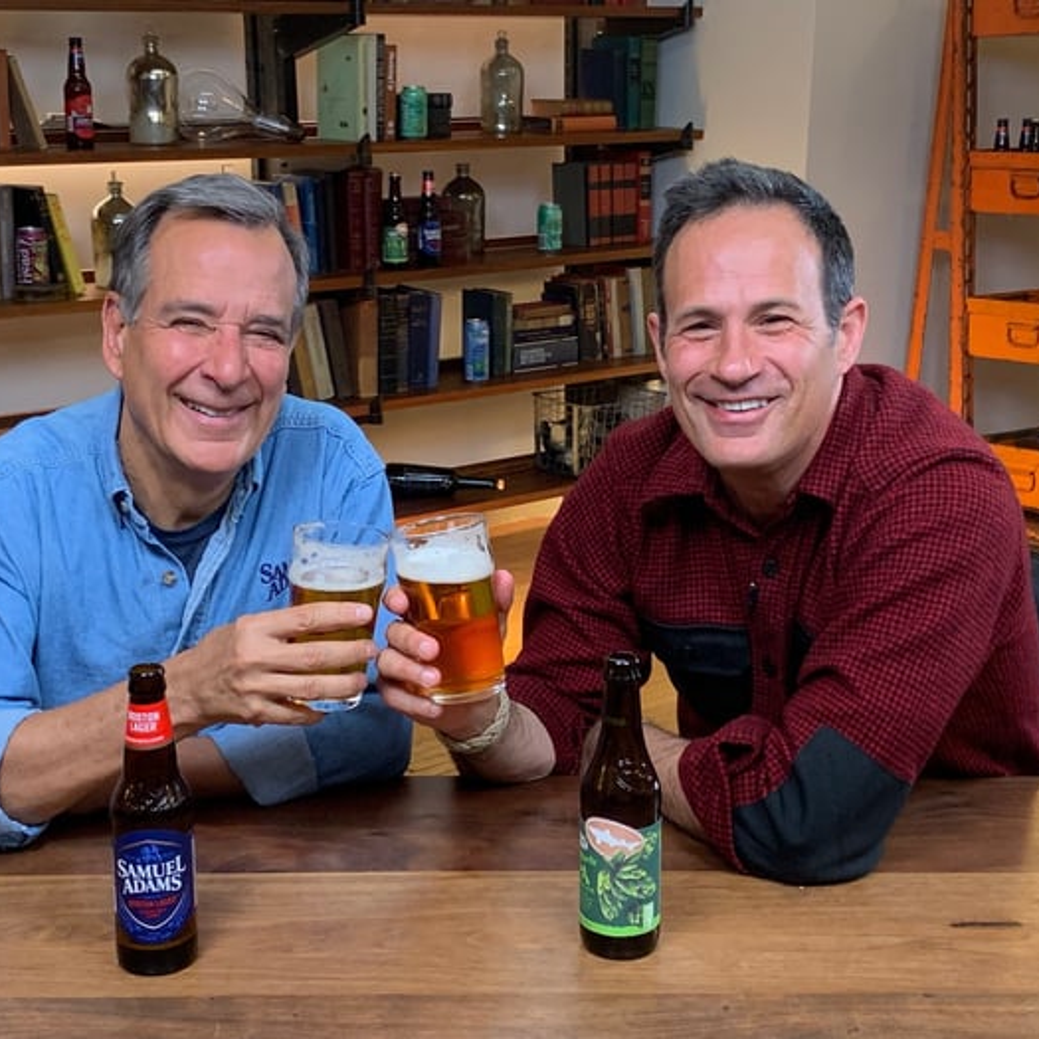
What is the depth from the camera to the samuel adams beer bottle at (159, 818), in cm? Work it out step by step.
Edge pixels: (148, 662), (157, 975)
True span parallel to the image plane ≈ 23.9 cm
Span in the image = √((157 − 148)² + (975 − 662)²) = 313 px
Focal length ≈ 1660 px
Depth = focal length × true span ÷ span in the image = 1660 × 23.9 ÷ 313 = 126.8 cm
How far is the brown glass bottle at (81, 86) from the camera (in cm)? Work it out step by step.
Edge pixels: (75, 37), (80, 149)
True span parallel to the image plane ≈ 28.7 cm
Span in the image = √((80 − 75)² + (149 − 37)²) = 112 px
Depth = focal length × true span ÷ span in the image = 1660 × 28.7 ÷ 112 = 425.4 cm
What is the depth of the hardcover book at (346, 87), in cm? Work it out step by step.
Edge pixels: (350, 33), (349, 142)
True span parallel to the image plane ≈ 30.6 cm
Span in the image = √((350 − 349)² + (142 − 33)²) = 109 px
Depth = focal length × true span ÷ span in the image = 1660 × 30.6 ÷ 109 = 466.0 cm
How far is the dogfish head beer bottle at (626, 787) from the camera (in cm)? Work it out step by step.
Edge pixels: (620, 652), (620, 959)
True span parallel to the image plane ≈ 23.8 cm
Span in the image = 959 − 652 = 307 px
Depth = focal length × true span ÷ span in the image = 1660 × 23.8 ÷ 307 = 128.7 cm
